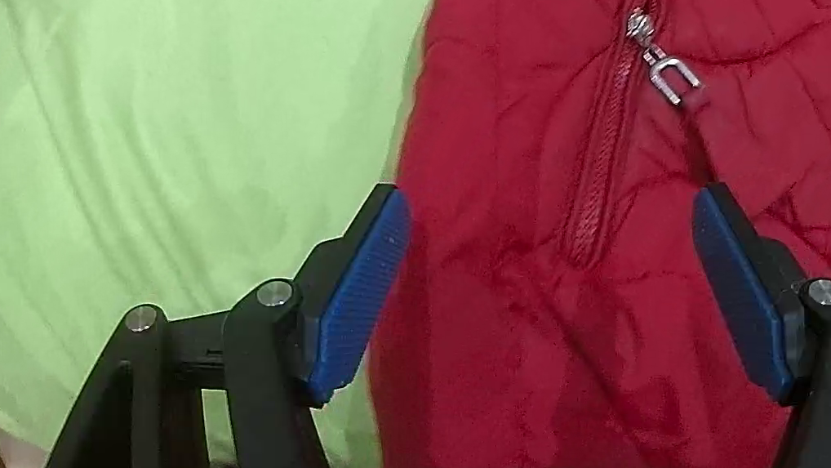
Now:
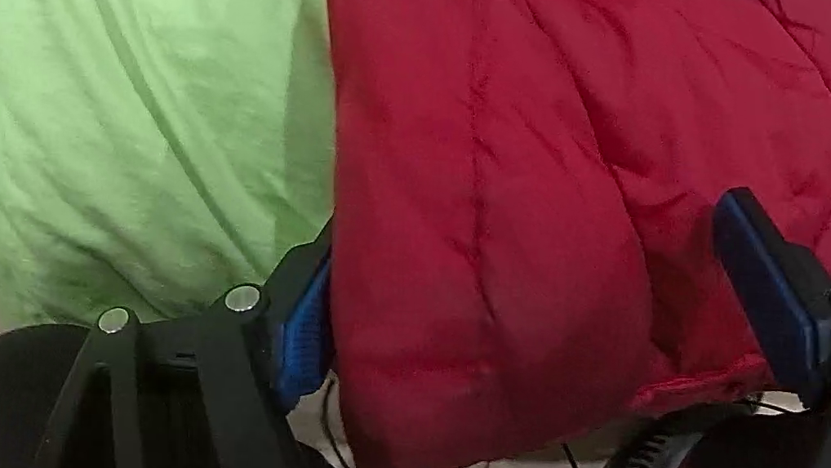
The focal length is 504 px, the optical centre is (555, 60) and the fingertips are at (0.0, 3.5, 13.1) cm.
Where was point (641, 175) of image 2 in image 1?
[650, 430]
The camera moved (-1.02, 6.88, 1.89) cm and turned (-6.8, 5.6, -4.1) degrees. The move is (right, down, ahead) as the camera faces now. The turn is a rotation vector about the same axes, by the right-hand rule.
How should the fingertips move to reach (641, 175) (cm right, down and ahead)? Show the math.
In image 1: (650, 430)
Lens distortion: too large to triangulate
Depth ~ 11.3 cm
Right of the camera = (x - centre x) * depth / focal length = (641 - 555) * 11.3 / 504 = 1.9 cm
Down from the camera = (y - centre y) * depth / focal length = (175 - 60) * 11.3 / 504 = 2.6 cm
From the fingertips = (right, down, depth) - fingertips = (1.9, 2.6, 11.3) - (0.0, 3.5, 13.1) = (1.9, -0.9, -1.8) cm
Between the fingers? maybe
